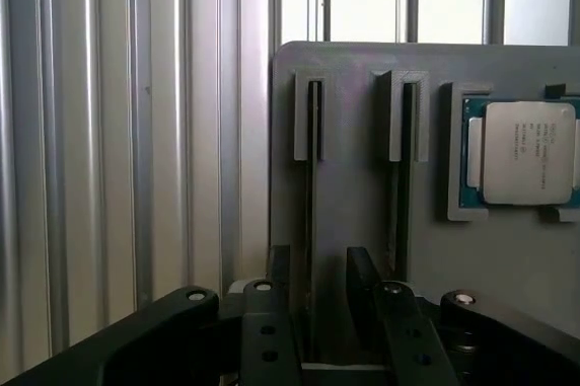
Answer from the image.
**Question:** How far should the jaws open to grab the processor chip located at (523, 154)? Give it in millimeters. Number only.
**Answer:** 38

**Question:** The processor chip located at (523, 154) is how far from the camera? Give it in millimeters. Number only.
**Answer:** 162

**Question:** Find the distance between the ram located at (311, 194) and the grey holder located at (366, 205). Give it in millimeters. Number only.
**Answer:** 30

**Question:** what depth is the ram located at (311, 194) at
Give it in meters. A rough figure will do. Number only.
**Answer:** 0.16

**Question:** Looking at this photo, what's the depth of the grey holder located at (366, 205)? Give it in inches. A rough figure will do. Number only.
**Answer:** 7

